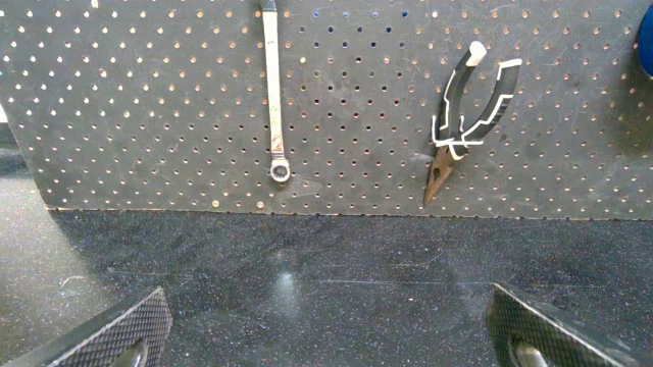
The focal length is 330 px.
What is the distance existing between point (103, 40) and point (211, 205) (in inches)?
7.65

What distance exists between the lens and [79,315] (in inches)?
10.63

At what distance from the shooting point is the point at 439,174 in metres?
0.346

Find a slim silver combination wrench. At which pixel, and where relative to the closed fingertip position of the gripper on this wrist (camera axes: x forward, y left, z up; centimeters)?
[272, 92], offset (21.8, 4.4, 12.4)

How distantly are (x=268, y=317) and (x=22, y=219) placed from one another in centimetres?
33.4

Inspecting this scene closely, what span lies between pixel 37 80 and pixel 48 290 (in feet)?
0.672

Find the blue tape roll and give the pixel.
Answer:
(647, 41)

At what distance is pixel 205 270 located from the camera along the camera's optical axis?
0.312 metres

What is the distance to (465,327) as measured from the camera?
0.257 m

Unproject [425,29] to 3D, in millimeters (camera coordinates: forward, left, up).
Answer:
(292, -95, 138)

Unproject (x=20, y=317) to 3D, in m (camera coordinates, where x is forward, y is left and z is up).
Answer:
(0.270, 0.245, -0.109)

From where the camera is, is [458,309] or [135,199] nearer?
[458,309]

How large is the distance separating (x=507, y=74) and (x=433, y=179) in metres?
0.130

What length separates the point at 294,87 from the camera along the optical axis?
1.050 ft

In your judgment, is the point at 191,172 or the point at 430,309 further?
the point at 191,172

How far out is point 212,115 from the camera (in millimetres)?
337

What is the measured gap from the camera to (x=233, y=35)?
11.82 inches

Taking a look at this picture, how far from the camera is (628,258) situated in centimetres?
32.1

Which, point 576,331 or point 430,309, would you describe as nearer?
point 576,331
